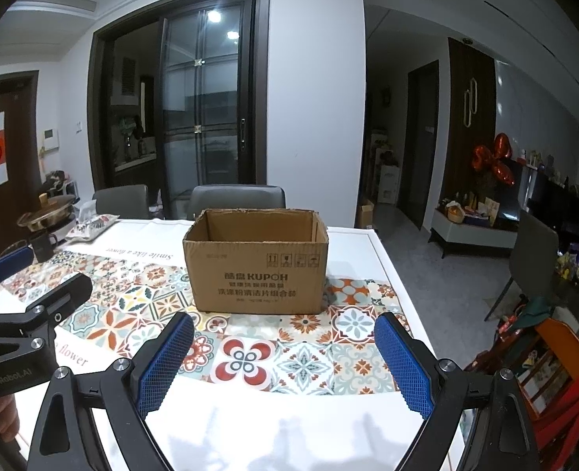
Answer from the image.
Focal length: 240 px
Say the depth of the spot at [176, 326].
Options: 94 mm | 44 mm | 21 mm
94 mm
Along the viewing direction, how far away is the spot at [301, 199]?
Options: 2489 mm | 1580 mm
1580 mm
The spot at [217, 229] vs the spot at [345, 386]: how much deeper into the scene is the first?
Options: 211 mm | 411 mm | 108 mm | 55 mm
211 mm
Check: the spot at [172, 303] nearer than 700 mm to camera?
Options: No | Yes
Yes
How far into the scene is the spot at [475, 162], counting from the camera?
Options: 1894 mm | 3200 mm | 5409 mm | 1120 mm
1894 mm
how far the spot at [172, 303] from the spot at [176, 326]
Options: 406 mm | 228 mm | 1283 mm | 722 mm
406 mm
